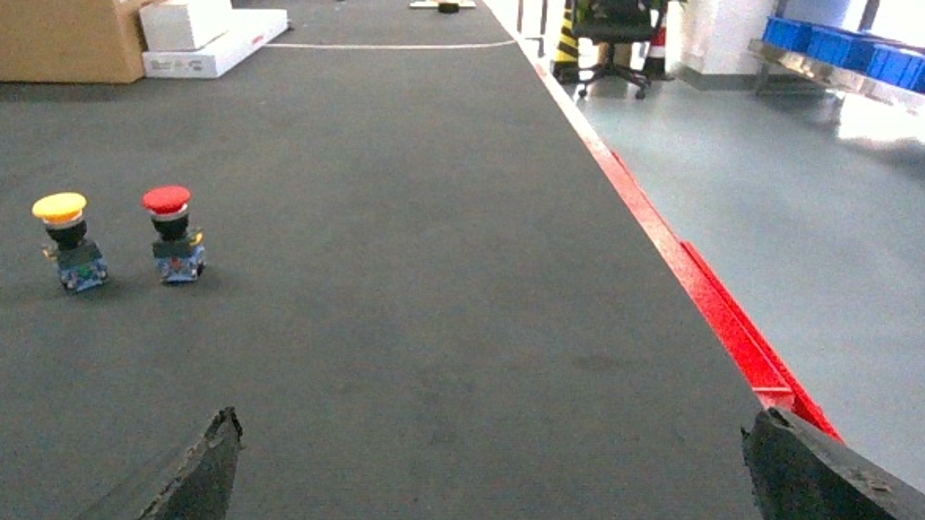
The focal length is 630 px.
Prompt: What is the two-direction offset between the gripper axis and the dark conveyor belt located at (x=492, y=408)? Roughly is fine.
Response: It's 0.03 meters to the right and 0.21 meters down in the gripper's frame.

